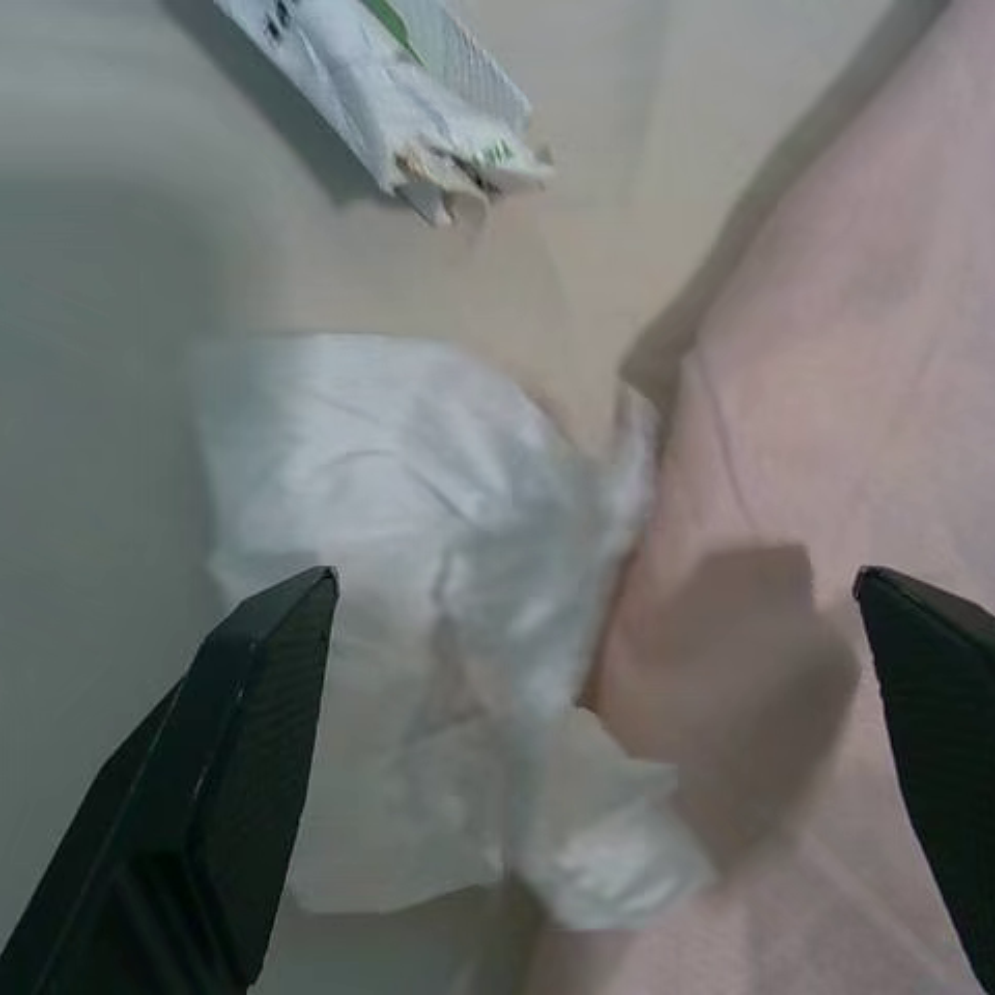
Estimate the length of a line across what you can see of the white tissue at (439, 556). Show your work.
Real span ~ 7.3 cm
Edges: (412, 340), (482, 883)
Apparent span = sqrt((482 - 412)**2 + (883 - 340)**2) = 547 px
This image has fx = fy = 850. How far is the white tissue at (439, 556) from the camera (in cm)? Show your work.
Distance from the camera = focal length * real span / apparent span = 850 * 7.3 / 547 = 11.3 cm
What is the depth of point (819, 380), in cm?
13.3
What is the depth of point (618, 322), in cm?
14.1
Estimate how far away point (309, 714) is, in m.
0.097
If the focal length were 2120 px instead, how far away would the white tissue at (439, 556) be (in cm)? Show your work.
Distance from the camera = focal length * real span / apparent span = 2120 * 7.3 / 547 = 28.3 cm
